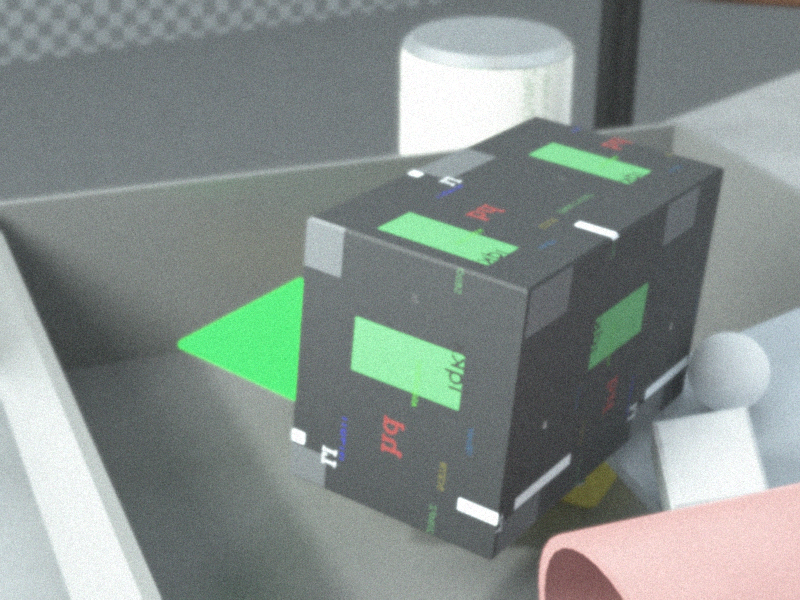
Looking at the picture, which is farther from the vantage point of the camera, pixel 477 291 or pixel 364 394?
pixel 364 394

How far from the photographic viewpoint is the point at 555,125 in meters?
0.493

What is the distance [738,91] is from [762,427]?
2.680 metres

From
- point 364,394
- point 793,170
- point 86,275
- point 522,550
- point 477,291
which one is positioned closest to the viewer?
point 477,291

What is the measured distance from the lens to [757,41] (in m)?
3.414

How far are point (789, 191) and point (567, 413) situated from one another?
0.224m

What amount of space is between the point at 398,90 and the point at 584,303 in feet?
8.757

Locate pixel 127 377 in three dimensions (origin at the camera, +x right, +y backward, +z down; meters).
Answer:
(-0.107, -0.610, 0.030)

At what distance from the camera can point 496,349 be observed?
0.385m

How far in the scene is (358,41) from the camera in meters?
3.372

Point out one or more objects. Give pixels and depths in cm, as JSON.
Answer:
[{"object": "box", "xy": [497, 326], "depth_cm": 38.2}]

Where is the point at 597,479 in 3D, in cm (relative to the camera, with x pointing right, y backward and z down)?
(6.6, -52.1, 6.0)

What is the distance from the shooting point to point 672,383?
1.611 feet

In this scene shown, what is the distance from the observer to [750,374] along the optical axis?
1.565ft

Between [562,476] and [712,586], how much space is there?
11.1cm

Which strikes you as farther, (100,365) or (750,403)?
(100,365)

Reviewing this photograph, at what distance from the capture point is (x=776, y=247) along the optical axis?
61.8 cm

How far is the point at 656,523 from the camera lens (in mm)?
344
